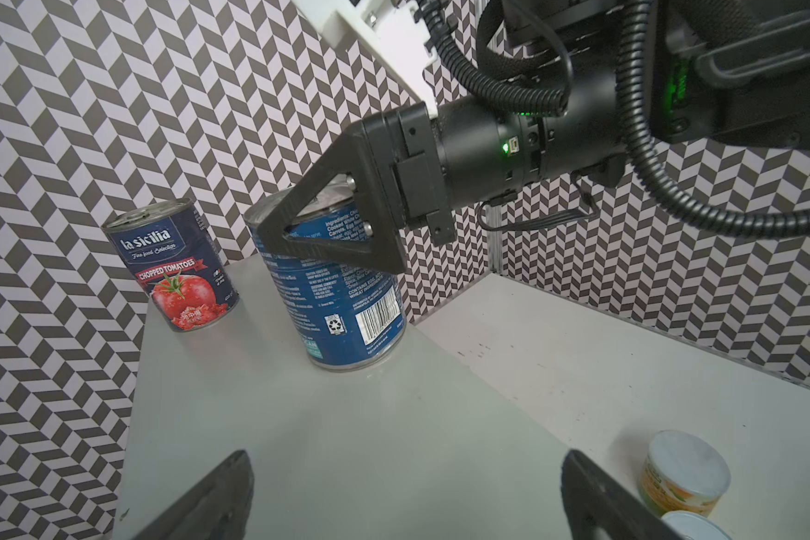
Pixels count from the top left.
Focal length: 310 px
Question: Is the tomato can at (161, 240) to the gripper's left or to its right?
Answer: left

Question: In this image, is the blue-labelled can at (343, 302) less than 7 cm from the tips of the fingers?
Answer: nope

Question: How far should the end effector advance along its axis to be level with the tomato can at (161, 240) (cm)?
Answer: 20.6

